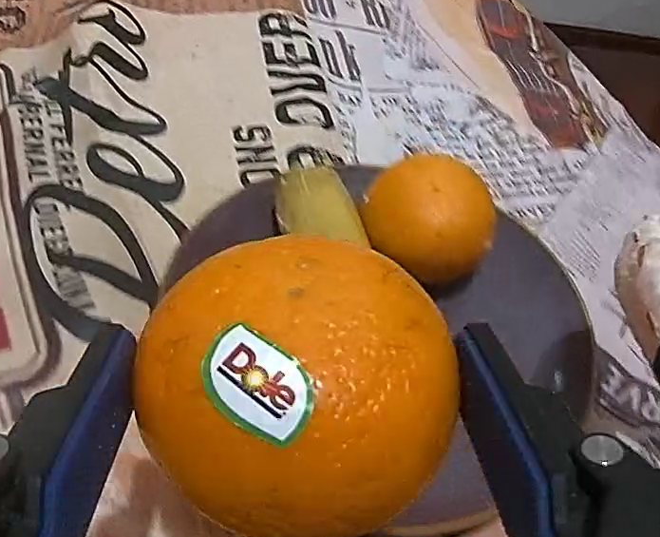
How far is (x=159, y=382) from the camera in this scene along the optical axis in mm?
99

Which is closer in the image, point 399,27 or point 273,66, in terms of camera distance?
point 273,66

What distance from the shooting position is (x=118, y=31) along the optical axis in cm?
36.0

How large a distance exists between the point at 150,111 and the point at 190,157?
48 millimetres

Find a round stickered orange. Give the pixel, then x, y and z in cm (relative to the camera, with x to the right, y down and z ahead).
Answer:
(297,389), at (-0.5, 1.9, 9.2)

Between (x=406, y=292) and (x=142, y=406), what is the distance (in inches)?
2.12

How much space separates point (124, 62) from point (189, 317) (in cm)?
30.9

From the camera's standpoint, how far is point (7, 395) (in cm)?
19.6

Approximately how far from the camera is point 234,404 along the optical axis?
0.300ft

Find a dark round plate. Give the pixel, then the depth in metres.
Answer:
(544, 322), 0.269 metres

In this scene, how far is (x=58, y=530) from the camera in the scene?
0.070m

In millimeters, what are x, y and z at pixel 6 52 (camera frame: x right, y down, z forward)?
(-249, -159, 376)

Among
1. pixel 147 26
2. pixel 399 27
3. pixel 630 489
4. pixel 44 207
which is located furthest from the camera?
pixel 399 27

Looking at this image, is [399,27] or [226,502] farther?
[399,27]

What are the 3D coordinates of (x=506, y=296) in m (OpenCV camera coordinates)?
(0.088, 0.015, 0.282)

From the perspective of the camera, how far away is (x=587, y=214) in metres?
0.347

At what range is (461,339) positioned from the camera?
115 millimetres

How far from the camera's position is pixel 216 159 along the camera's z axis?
33.4 centimetres

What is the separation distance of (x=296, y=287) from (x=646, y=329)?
124 mm
